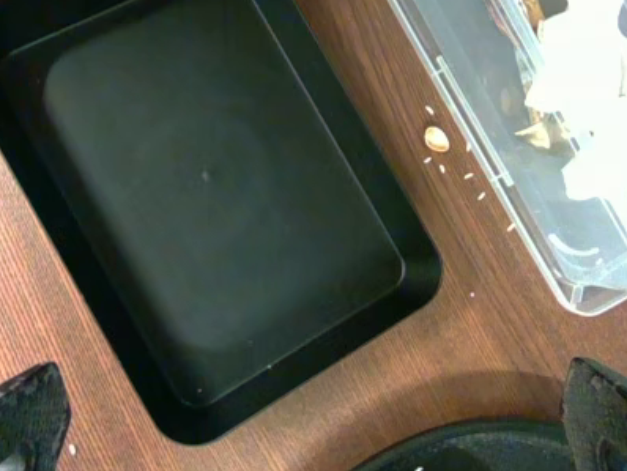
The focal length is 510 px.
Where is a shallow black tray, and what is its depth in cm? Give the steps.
Pixel: (211, 188)
Opposite edges: (56, 245), (339, 83)
Apparent size = sqrt((339 - 56)^2 + (245 - 83)^2) = 326 px
Physical size ≈ 19.6 cm
Depth = focal length * physical size / apparent size = 510 * 19.6 / 326 = 30.7 cm
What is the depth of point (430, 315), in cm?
34.8
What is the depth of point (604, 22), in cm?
35.3
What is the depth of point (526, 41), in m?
0.271
